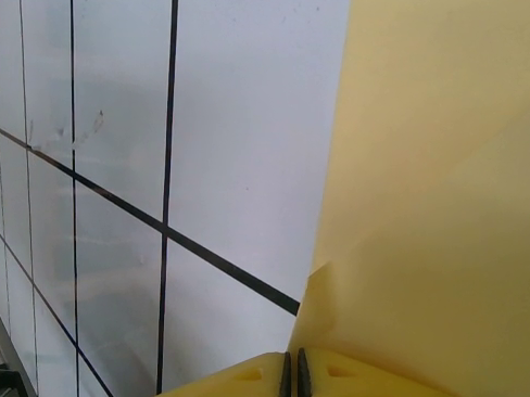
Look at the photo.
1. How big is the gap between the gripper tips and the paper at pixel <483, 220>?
5.2 centimeters
